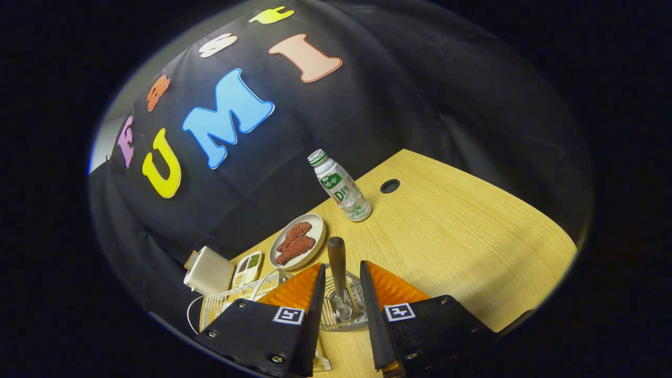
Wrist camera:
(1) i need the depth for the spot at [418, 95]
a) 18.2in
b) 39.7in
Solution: a)
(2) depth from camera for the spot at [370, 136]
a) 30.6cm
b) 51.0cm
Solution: b)
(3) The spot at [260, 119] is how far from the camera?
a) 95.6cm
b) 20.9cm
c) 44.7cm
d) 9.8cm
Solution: c)
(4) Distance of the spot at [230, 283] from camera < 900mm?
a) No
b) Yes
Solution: b)
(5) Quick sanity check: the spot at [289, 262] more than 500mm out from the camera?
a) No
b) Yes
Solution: a)
